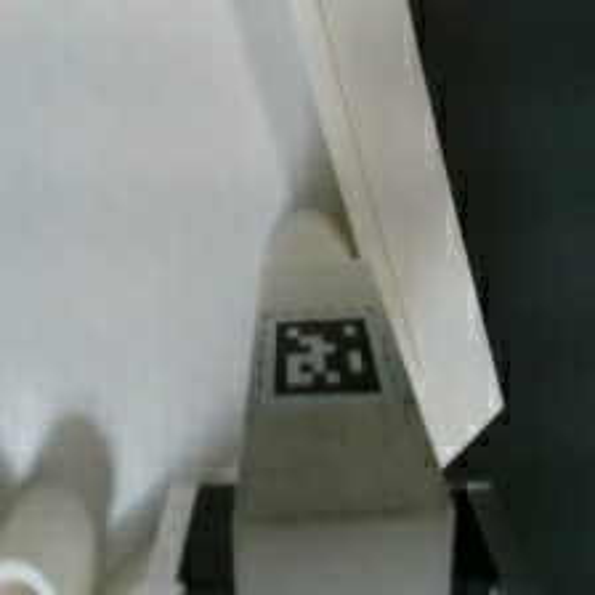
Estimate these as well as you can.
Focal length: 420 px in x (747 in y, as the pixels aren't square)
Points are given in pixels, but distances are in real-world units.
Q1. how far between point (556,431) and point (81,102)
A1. approx. 18.7 cm

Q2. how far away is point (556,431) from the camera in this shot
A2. approx. 16.8 cm

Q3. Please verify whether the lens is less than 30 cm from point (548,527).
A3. yes

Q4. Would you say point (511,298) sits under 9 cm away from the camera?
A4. no

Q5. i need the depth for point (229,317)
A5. approx. 14.9 cm

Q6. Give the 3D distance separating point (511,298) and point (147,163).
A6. approx. 13.2 cm

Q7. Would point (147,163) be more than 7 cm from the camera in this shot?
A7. yes

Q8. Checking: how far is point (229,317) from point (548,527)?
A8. approx. 14.1 cm

